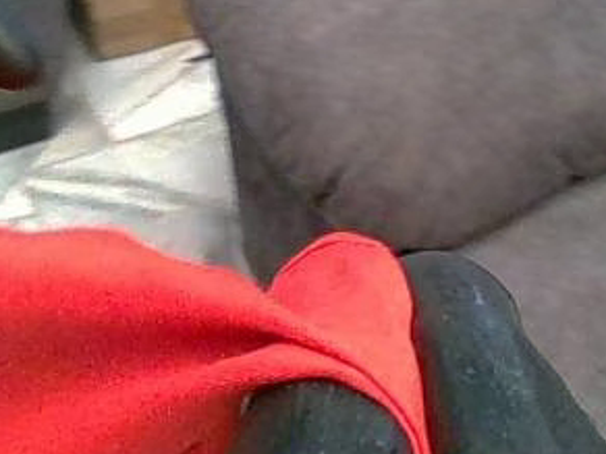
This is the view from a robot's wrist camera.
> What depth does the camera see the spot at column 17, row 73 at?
0.192 m
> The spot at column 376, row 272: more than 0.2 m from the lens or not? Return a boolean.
false
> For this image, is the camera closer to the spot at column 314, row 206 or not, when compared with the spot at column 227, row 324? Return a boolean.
false
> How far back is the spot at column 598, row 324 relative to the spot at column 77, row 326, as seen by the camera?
0.356 m
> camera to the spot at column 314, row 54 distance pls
0.453 m
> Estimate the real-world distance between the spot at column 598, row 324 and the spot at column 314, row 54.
0.210 m
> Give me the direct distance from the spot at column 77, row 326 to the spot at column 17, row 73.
0.121 m
